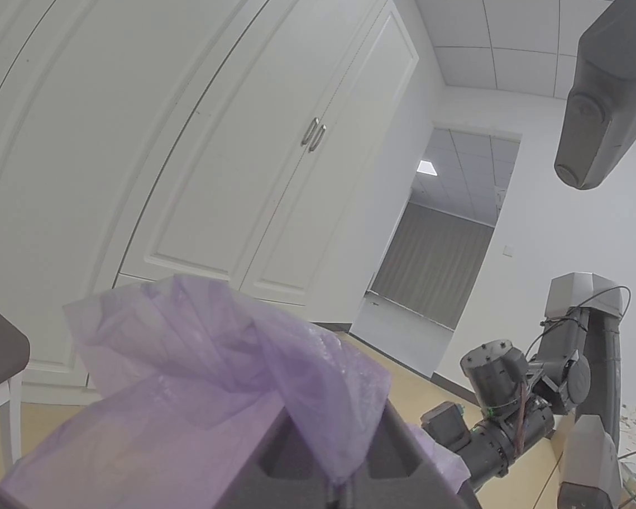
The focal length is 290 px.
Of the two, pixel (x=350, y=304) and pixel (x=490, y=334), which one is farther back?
Pixel (x=350, y=304)
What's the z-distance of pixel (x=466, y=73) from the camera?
234 centimeters
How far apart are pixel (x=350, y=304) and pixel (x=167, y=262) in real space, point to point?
226 centimeters
